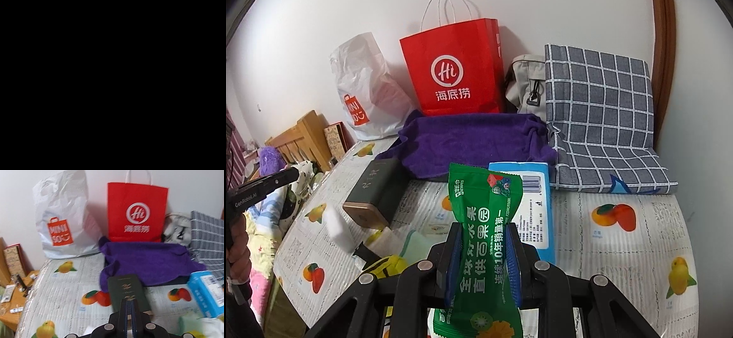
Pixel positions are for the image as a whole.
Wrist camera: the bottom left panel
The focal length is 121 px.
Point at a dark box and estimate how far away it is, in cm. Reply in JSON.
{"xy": [127, 292], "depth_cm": 26.1}
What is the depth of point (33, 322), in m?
0.23
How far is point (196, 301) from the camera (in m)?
0.32
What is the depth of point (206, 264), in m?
0.45
